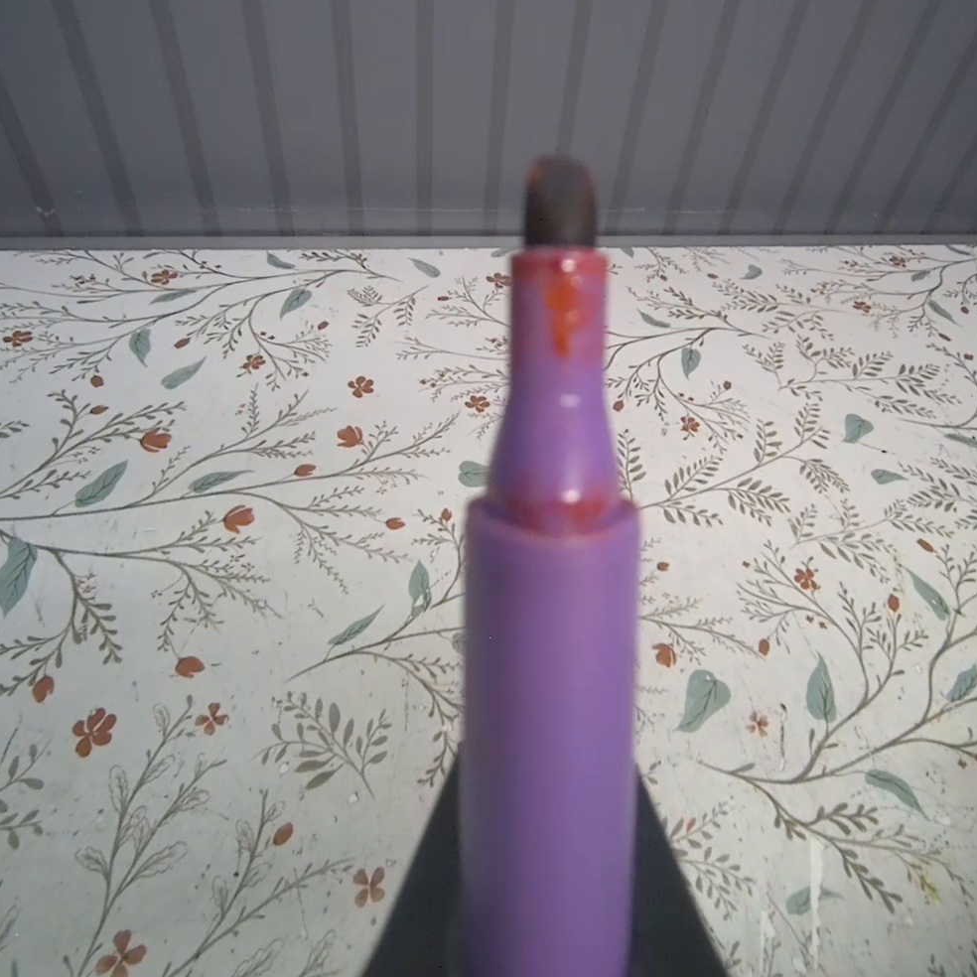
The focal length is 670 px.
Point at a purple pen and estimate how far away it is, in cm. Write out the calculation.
Pixel: (554, 628)
Edges: (466, 580), (638, 583)
Size in pixels = sqrt((638 - 466)**2 + (583 - 580)**2) = 172 px
True size ~ 1.4 cm
Distance = focal length * true size / size in pixels = 670 * 1.4 / 172 = 5.5 cm
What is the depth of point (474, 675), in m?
0.056
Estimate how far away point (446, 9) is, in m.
0.467
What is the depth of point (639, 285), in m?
0.534
